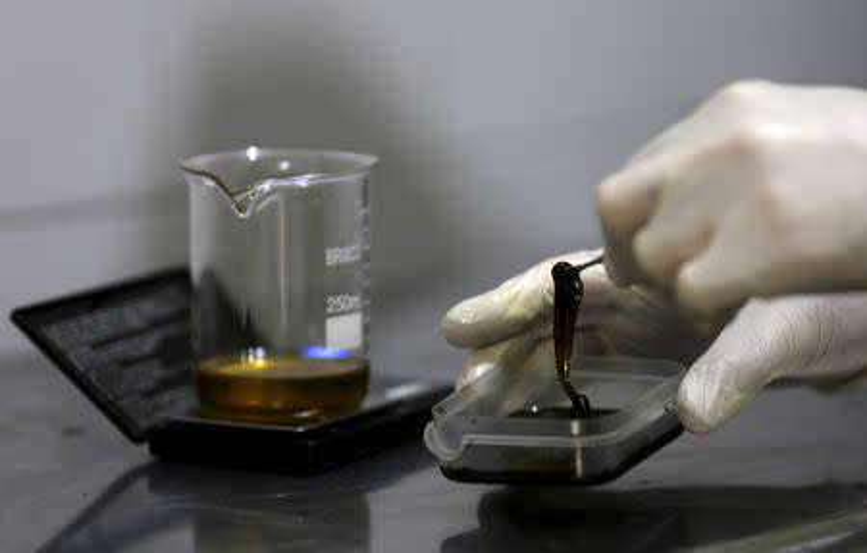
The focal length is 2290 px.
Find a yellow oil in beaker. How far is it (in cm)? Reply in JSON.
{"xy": [280, 388], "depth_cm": 86.7}
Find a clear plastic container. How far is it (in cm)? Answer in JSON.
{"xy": [563, 442], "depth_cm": 79.6}
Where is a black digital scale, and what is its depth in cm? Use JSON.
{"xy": [162, 392], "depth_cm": 92.5}
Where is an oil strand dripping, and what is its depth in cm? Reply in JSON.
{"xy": [567, 328], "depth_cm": 86.1}
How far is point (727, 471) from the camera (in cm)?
86.9
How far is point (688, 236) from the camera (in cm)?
73.2
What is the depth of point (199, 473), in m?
0.880
